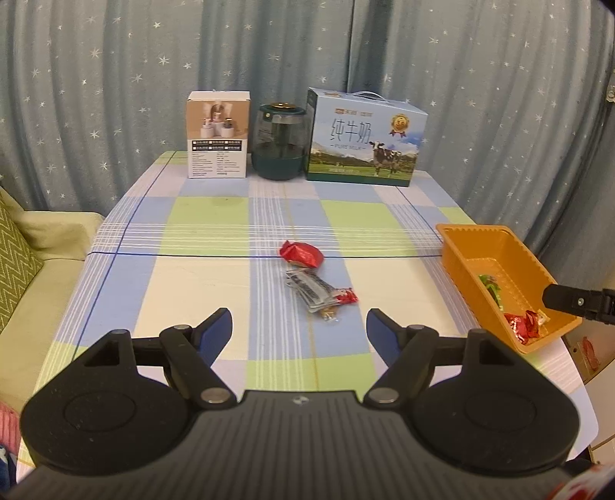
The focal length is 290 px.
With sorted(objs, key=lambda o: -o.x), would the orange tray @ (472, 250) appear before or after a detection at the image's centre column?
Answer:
before
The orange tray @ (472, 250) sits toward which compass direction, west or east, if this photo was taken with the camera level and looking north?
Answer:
east
